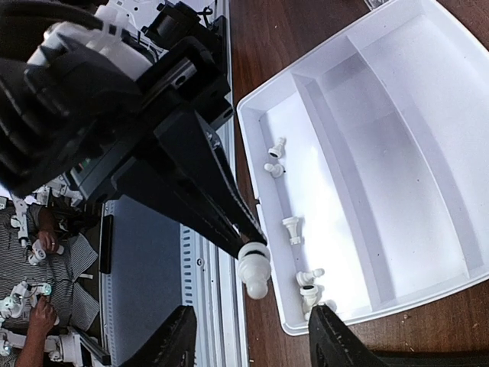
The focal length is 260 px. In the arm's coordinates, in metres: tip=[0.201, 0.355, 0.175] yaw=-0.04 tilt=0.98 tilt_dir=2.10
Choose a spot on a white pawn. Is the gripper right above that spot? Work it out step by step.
White pawn: at (304, 278)
Where the gripper would land: (363, 287)
Gap right in the image ≈ -0.057 m
Gap up in the image ≈ 0.013 m
Image right, in the arm's axes = (cos(yaw), sin(yaw)) = (cos(-0.04), sin(-0.04)) = (0.999, -0.040)
Image up, in the arm's axes = (-sin(yaw), cos(yaw)) = (0.040, 0.999)
Move = gap right × image right + gap up × image up = -0.057 × (0.999, -0.040) + 0.013 × (0.040, 0.999) = (-0.056, 0.015) m
Target = tip + move = (0.201, 0.355) + (-0.056, 0.015) = (0.145, 0.370) m
Distance to move = √((-0.056)² + 0.015²) = 0.058 m
Lined up (within 0.02 m)? 0.058 ≥ 0.02, so no
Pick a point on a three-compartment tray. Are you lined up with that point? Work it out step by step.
Three-compartment tray: at (379, 112)
Where the gripper would land: (363, 287)
Gap right in the image ≈ 0.045 m
Gap up in the image ≈ 0.164 m
Image right, in the arm's axes = (cos(yaw), sin(yaw)) = (cos(-0.04), sin(-0.04)) = (0.999, -0.040)
Image up, in the arm's axes = (-sin(yaw), cos(yaw)) = (0.040, 0.999)
Move = gap right × image right + gap up × image up = 0.045 × (0.999, -0.040) + 0.164 × (0.040, 0.999) = (0.052, 0.162) m
Target = tip + move = (0.201, 0.355) + (0.052, 0.162) = (0.253, 0.517) m
Distance to move = √(0.052² + 0.162²) = 0.170 m
Lined up (within 0.02 m)? 0.170 ≥ 0.02, so no
